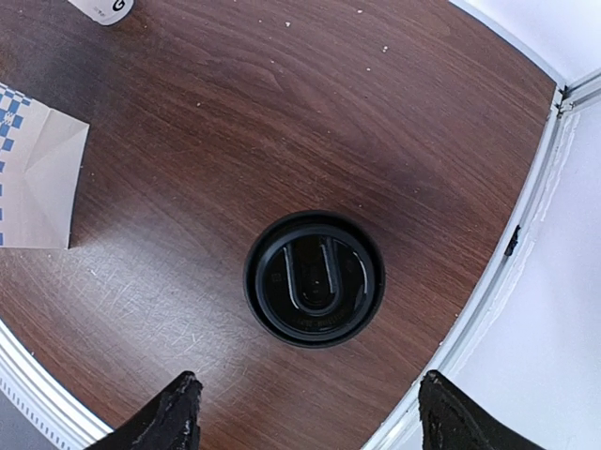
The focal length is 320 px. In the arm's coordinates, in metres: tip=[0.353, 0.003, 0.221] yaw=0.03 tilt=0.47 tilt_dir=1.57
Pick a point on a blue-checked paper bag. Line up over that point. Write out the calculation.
Blue-checked paper bag: pixel (42, 141)
Spot straight below the gripper: (307, 323)
Gap right in the image ~ -0.263 m
Gap up in the image ~ 0.152 m
Image right, in the arm's axes = (cos(yaw), sin(yaw)) = (cos(0.03), sin(0.03)) = (1.000, 0.030)
Image up, in the arm's axes = (-sin(yaw), cos(yaw)) = (-0.030, 1.000)
Move = gap right * image right + gap up * image up = -0.263 * (1.000, 0.030) + 0.152 * (-0.030, 1.000) = (-0.268, 0.144) m
Goal = tip + move = (0.353, 0.003) + (-0.268, 0.144) = (0.085, 0.147) m
Distance to move = sqrt((-0.268)**2 + 0.144**2) = 0.304 m
Lined up before the move (within 0.02 m)? 0.304 >= 0.02, so no
